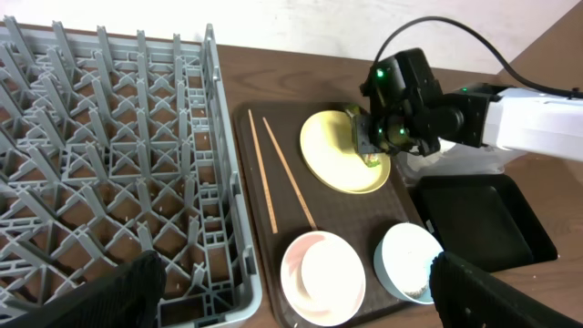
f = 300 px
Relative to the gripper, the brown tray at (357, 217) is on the right.
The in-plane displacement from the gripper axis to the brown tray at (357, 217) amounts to 111 mm to the right and 234 mm down.
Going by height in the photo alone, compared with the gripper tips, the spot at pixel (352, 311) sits lower.
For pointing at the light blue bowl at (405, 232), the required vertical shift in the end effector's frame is down.
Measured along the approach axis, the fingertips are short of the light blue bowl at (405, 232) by 319 mm.
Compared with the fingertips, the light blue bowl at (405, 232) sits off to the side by 186 mm to the right.
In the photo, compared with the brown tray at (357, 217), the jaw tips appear lower.
